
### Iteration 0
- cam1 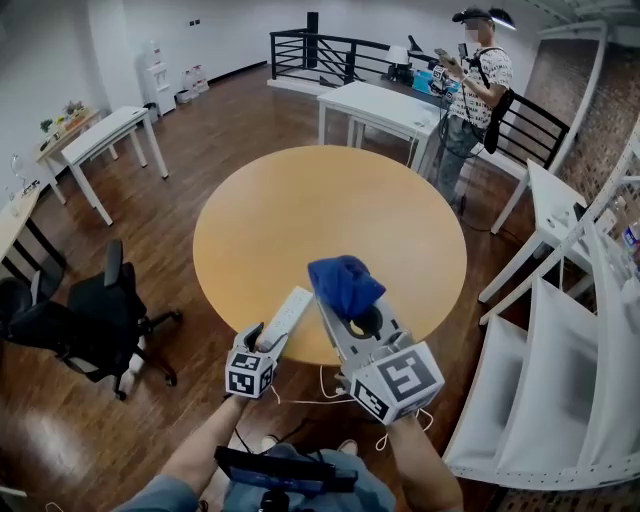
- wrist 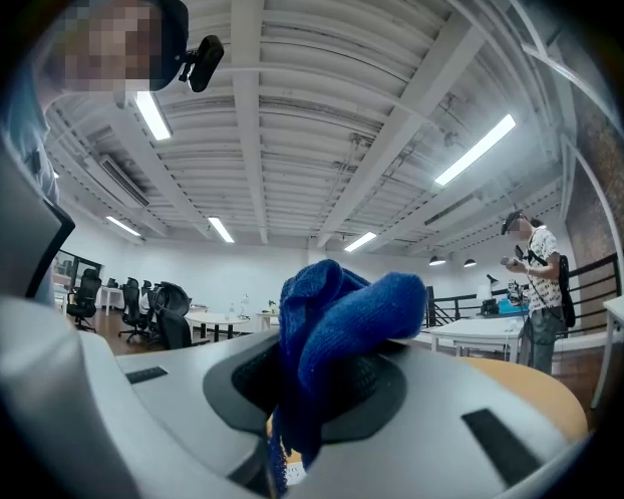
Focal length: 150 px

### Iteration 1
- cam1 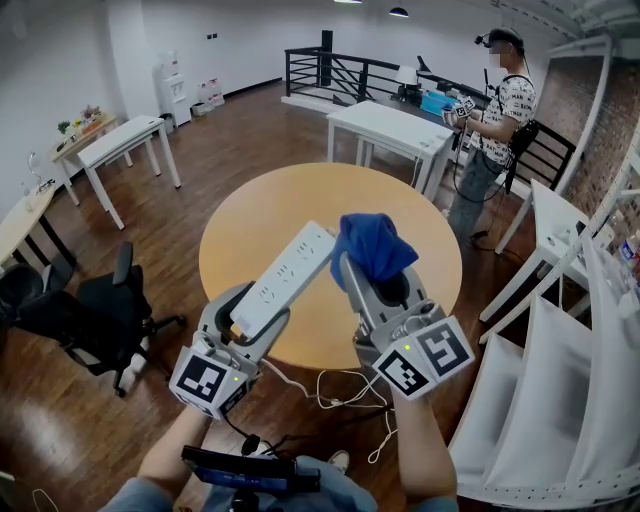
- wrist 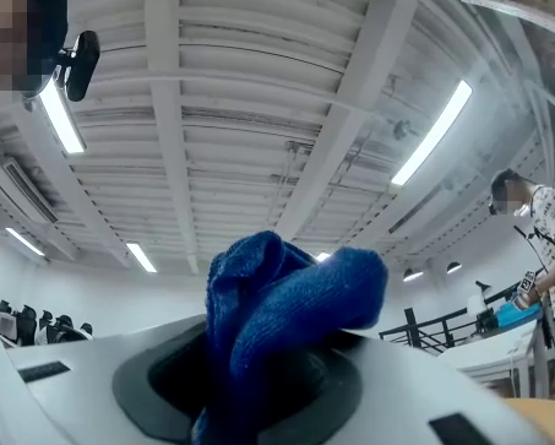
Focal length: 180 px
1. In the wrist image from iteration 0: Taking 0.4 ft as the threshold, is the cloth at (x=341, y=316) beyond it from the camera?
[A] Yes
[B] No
B
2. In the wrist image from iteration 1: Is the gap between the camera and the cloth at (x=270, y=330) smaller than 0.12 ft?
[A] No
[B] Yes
A
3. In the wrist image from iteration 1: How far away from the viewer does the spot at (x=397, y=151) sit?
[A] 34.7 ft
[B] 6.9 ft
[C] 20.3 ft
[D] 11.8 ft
B
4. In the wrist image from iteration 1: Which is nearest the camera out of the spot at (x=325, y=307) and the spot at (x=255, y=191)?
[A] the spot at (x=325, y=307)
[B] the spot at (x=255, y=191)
A
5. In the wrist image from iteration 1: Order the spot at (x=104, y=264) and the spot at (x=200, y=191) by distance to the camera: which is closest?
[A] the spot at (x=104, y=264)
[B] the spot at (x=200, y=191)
B
